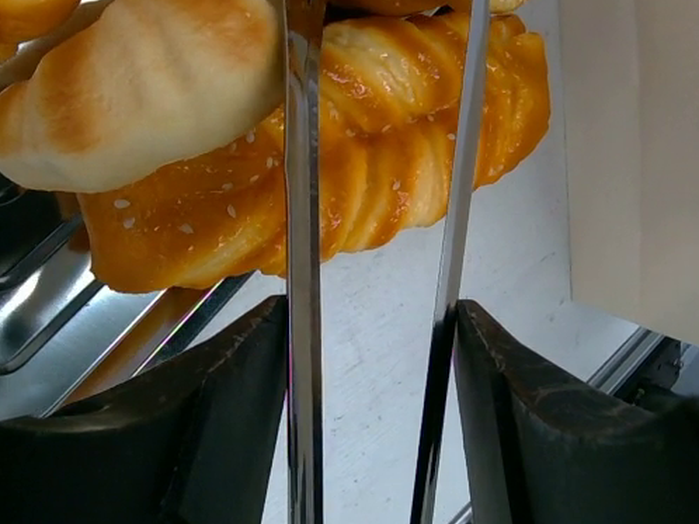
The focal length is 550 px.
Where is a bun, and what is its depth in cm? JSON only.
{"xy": [174, 70], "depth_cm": 14.3}
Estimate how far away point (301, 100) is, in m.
0.15
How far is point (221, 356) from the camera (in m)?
0.10
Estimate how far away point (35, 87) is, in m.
0.14
